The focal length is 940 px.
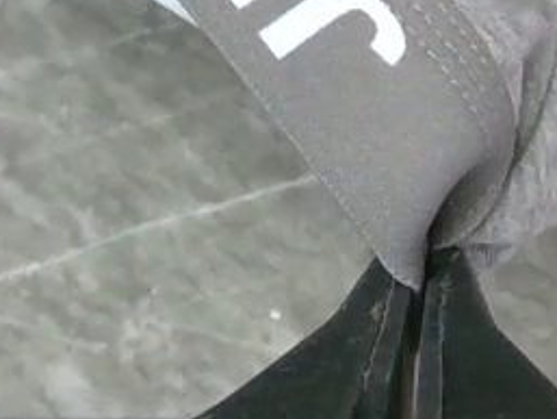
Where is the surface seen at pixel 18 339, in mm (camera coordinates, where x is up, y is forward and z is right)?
(-49, 393, -97)

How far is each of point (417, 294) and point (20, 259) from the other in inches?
11.62

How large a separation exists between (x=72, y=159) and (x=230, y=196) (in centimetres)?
6.2

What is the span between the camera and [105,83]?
38.8 centimetres

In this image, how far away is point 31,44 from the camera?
38.7 cm

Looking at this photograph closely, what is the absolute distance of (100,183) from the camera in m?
0.390

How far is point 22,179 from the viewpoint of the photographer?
39.0 cm

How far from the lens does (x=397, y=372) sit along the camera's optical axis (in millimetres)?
94

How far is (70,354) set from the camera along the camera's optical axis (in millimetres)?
393

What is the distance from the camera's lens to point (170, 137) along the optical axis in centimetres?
38.9

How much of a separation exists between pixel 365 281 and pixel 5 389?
0.297 metres

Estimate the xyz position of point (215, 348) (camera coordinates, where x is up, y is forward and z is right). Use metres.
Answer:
(-0.055, 0.393, -0.023)

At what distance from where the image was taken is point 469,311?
0.359ft

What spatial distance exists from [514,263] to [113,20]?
0.191 m

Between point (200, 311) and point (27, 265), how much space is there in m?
0.068

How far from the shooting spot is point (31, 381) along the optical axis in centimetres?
39.4

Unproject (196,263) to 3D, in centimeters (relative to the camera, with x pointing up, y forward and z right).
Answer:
(-2.1, 39.2, -3.1)
